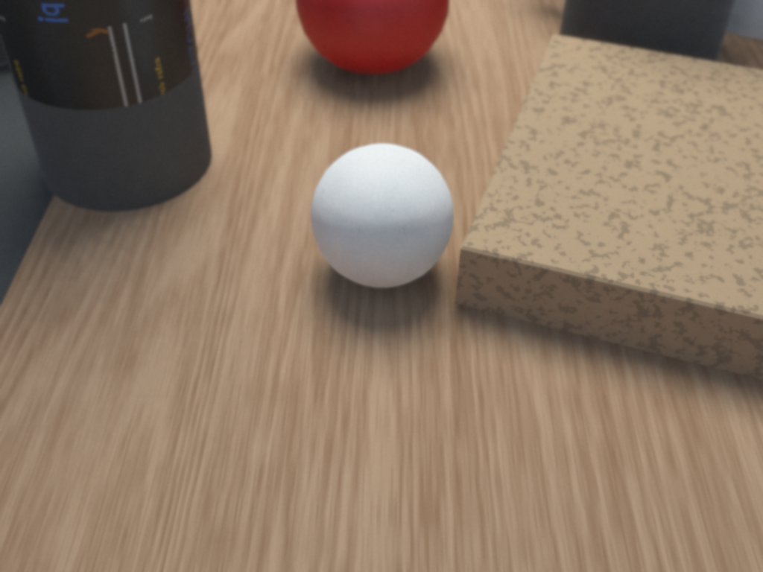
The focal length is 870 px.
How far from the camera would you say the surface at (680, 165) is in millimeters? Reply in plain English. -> 280 millimeters.
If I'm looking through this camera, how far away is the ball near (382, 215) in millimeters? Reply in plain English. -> Estimated at 242 millimeters.
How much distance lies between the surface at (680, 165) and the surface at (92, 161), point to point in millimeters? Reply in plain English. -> They're about 189 millimeters apart.
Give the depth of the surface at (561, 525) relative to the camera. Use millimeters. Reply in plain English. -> About 212 millimeters.
